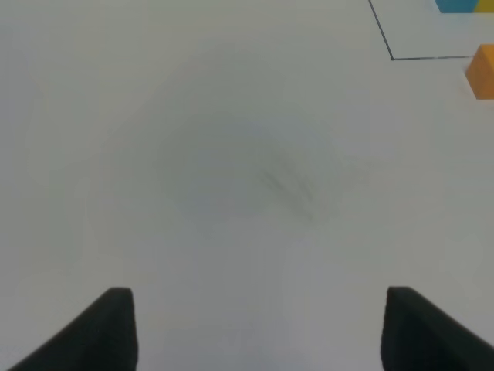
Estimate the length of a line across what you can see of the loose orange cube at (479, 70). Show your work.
Actual span ≈ 5.4 cm
Edge pixels: (479, 46), (479, 99)
Span in pixels = 99 − 46 = 53 px
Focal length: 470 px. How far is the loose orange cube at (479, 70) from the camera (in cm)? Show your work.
Depth = focal length × actual span / span in pixels = 470 × 5.4 / 53 = 47.9 cm
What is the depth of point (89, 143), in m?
0.45
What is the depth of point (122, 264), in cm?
37.9
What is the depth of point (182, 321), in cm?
35.3
